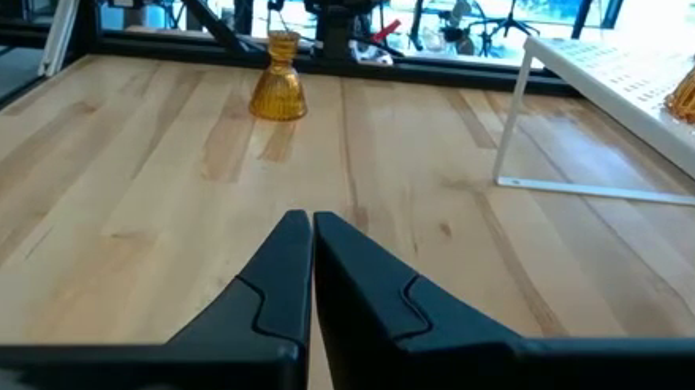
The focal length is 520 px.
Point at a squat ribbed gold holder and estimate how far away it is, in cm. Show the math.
Position in the image: (277, 99)
Opposite edges: (277, 32), (277, 119)
Apparent size = 119 − 32 = 87 px
Actual size ≈ 9.7 cm
Distance = focal length × actual size / apparent size = 520 × 9.7 / 87 = 58.0 cm
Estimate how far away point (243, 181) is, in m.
0.452
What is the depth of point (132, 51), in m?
0.759
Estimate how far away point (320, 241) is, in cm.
9.1
